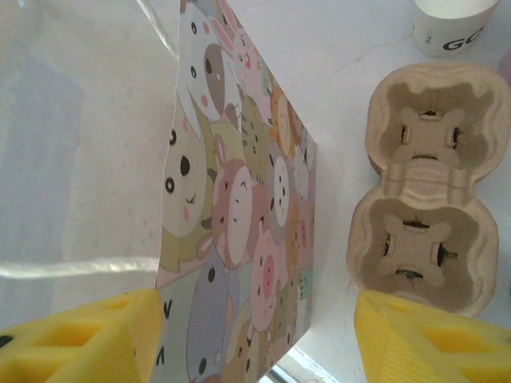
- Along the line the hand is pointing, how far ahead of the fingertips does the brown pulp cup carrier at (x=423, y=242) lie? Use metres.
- 0.163 metres.
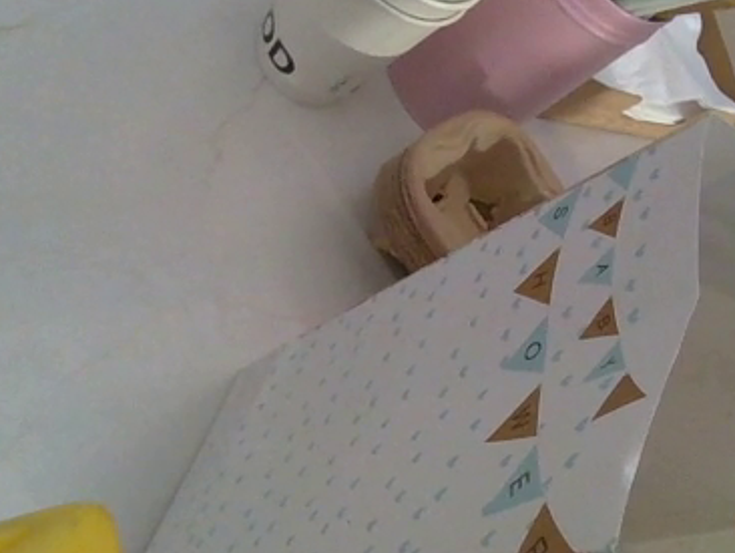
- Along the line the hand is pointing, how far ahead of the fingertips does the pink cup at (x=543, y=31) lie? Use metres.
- 0.373 metres.
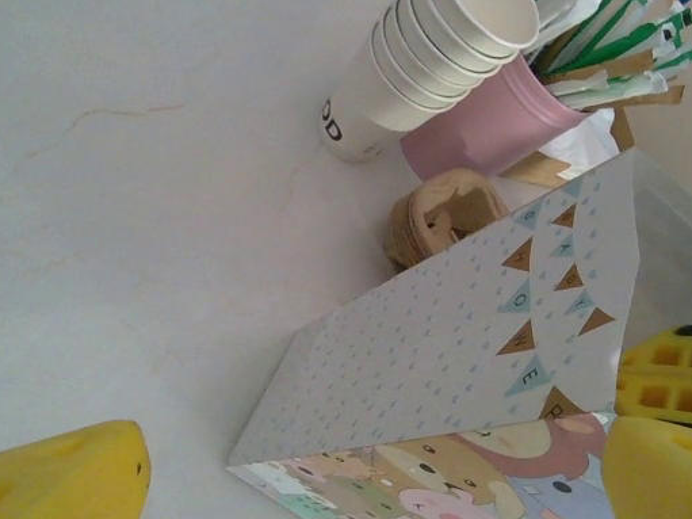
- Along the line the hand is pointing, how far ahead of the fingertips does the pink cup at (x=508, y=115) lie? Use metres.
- 0.372 metres.
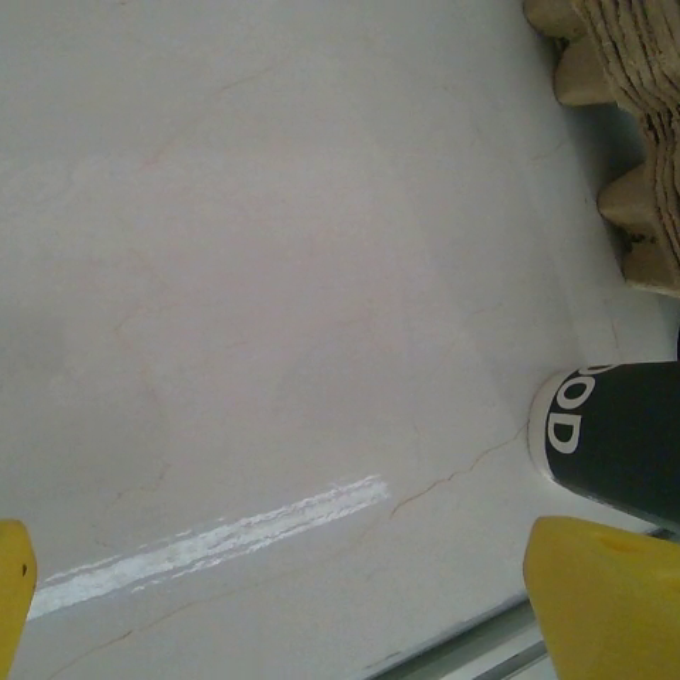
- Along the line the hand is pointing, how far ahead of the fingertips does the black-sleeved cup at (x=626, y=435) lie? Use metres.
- 0.124 metres.
